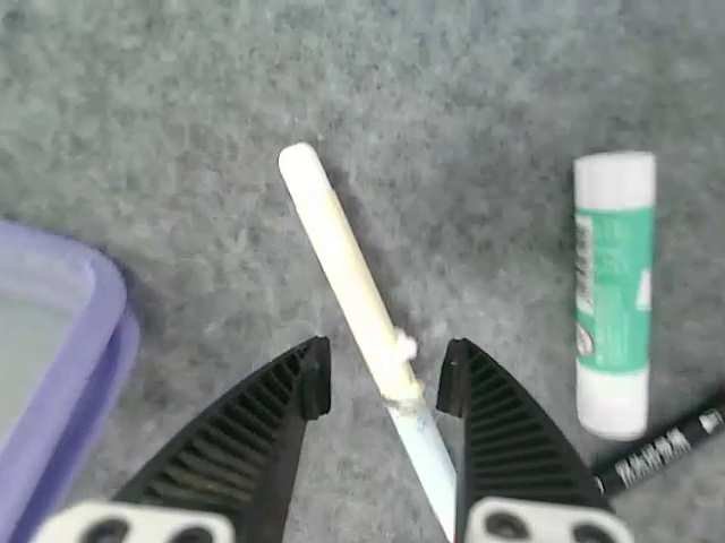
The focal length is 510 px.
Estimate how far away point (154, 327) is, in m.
0.162
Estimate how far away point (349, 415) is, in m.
0.171
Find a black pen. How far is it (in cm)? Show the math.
Location: (663, 447)
Edge pixels: (657, 430), (674, 459)
Apparent size = √((674 - 657)² + (459 - 430)²) = 34 px
Physical size ≈ 1.1 cm
Distance = focal length · physical size / apparent size = 510 · 1.1 / 34 = 16.5 cm
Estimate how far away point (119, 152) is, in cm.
14.8
